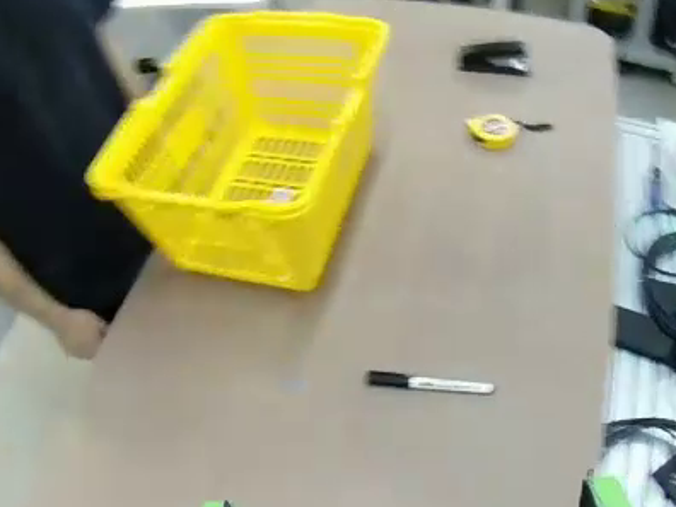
The picture puts the spot at pixel column 536, row 21 at a depth of 43.3 inches.
Comparing how far the spot at pixel column 267, row 181 and the spot at pixel column 489, row 492 are from the camera, the farther is the spot at pixel column 267, row 181.
Looking through the camera, the spot at pixel column 118, row 478 is about 24.1 inches away.
The spot at pixel column 224, row 57 and the spot at pixel column 593, row 53 differ in depth, and the closer of them is the spot at pixel column 224, row 57.
From the viewpoint of this photo, the spot at pixel column 273, row 222 is 23.8 inches away.
